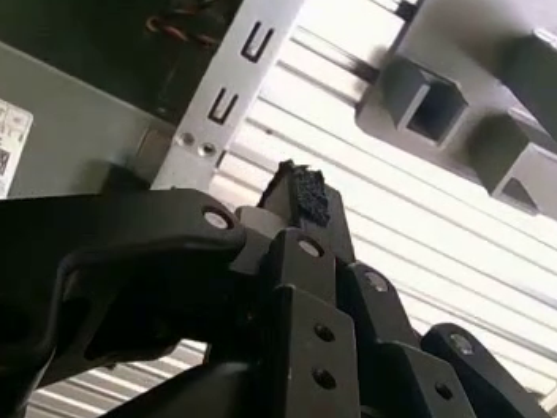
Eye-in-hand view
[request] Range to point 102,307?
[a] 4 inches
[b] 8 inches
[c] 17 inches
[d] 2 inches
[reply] [a]
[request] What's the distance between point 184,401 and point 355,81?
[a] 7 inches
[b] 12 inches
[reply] [b]
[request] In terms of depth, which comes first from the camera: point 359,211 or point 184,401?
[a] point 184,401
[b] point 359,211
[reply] [a]
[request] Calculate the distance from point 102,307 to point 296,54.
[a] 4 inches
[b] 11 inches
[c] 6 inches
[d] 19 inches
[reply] [b]
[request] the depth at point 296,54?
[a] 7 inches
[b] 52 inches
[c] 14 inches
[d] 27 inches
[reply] [c]
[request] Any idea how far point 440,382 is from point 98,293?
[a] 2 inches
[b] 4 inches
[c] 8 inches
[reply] [a]
